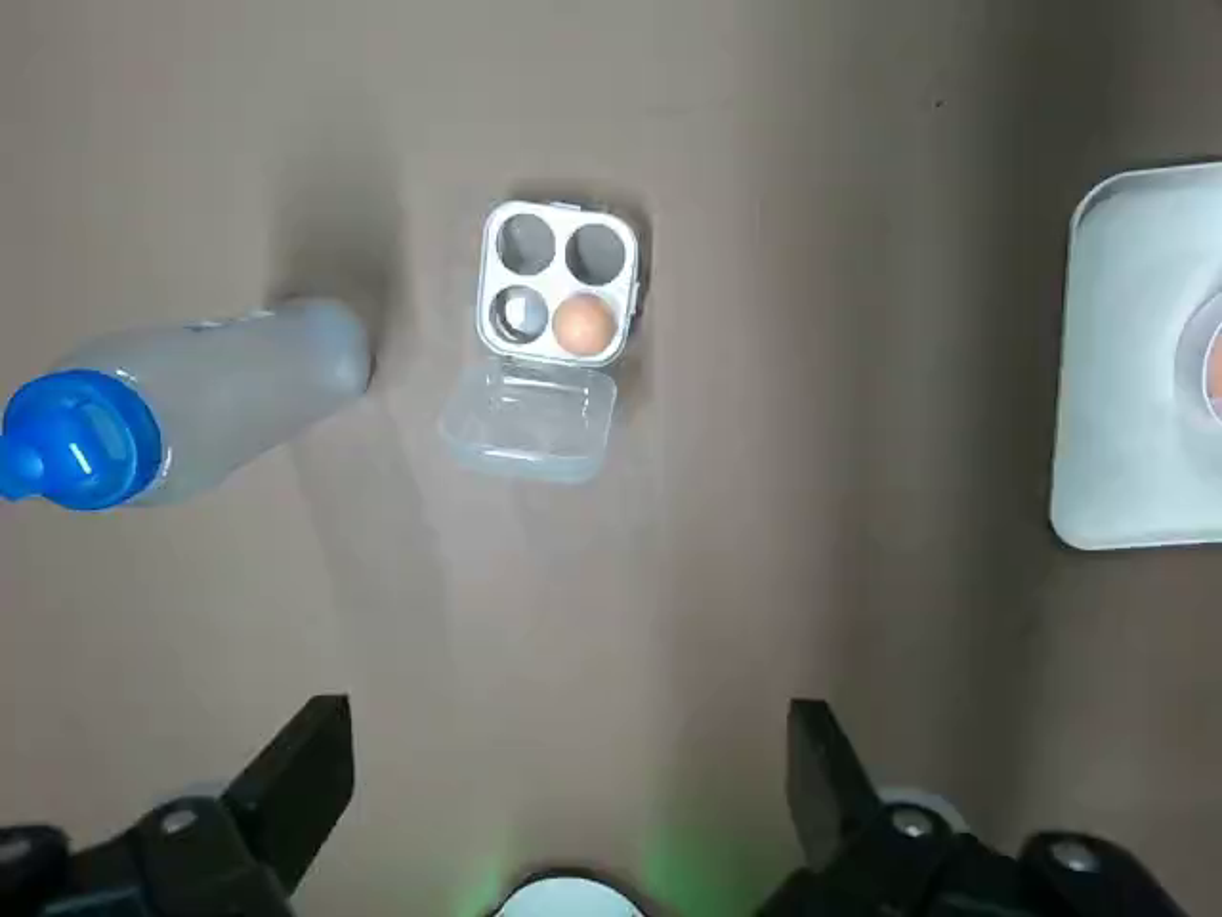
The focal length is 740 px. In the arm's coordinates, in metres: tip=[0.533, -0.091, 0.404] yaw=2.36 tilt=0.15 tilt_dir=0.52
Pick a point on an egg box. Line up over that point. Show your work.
Egg box: at (554, 289)
Where the gripper would land: (634, 387)
Error right in the picture: about -0.052 m
Error up in the picture: about 0.072 m
Picture right, in the arm's axes = (cos(yaw), sin(yaw)) = (cos(2.36), sin(2.36)) = (-0.710, 0.704)
Picture up, in the arm's axes = (-sin(yaw), cos(yaw)) = (-0.704, -0.710)
Move = error right * picture right + error up * picture up = -0.052 * (-0.710, 0.704) + 0.072 * (-0.704, -0.710) = (-0.014, -0.088) m
New position = tip + move = (0.533, -0.091) + (-0.014, -0.088) = (0.519, -0.179) m
Length of the move = sqrt((-0.014)^2 + (-0.088)^2) = 0.089 m
Lined up to begin with (within 0.02 m)? 0.089 >= 0.02, so no
